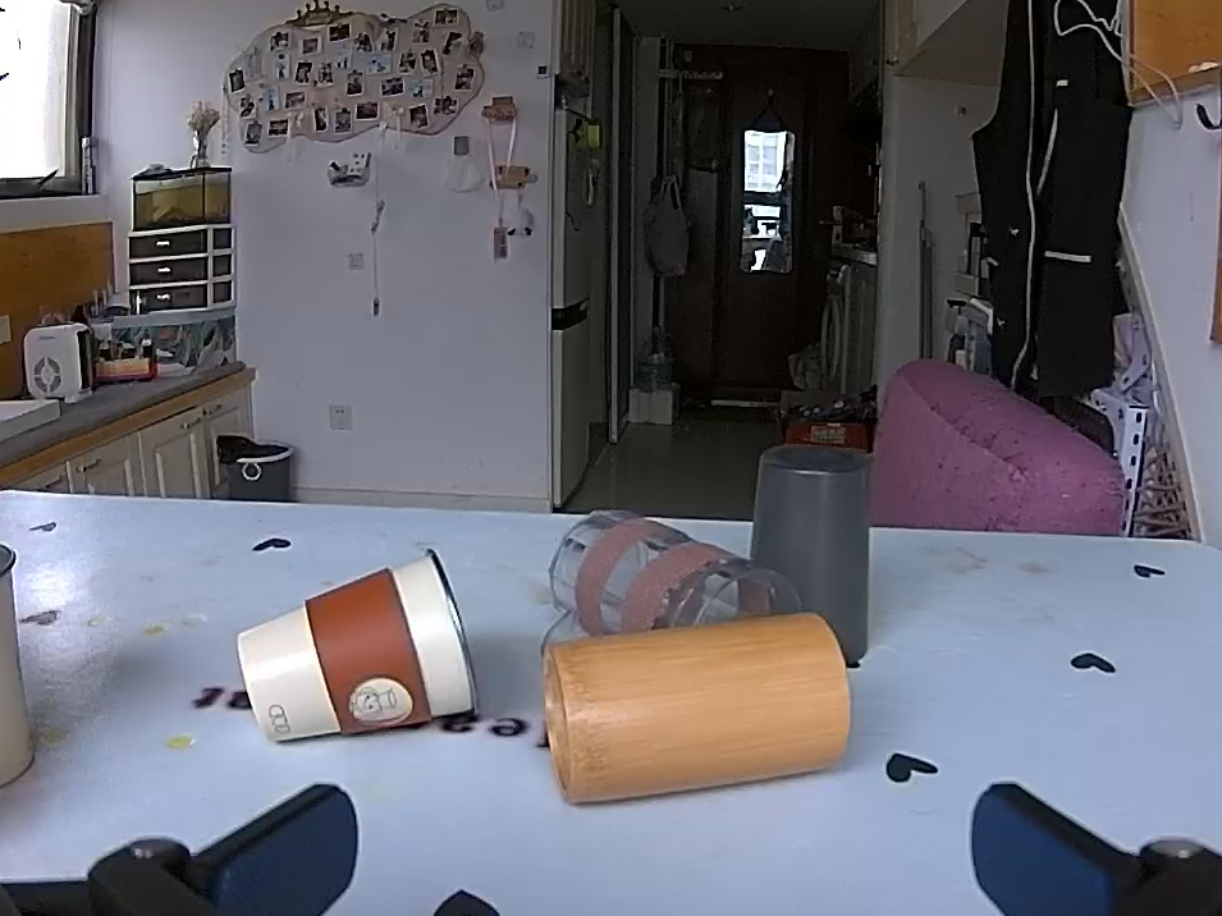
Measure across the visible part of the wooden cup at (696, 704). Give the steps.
True size ≈ 6.4 cm
Edge pixels: (687, 627), (706, 786)
Size in the image = √((706 - 687)² + (786 - 627)²) = 160 px
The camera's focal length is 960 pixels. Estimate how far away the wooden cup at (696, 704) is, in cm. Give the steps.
Distance from the camera = focal length × true size / size in the image = 960 × 6.4 / 160 = 38.4 cm
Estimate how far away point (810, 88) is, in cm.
422.0
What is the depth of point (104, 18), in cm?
248.8
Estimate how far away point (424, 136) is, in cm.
263.0
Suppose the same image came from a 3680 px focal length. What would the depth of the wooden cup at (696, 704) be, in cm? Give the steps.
Distance from the camera = focal length × true size / size in the image = 3680 × 6.4 / 160 = 147.2 cm
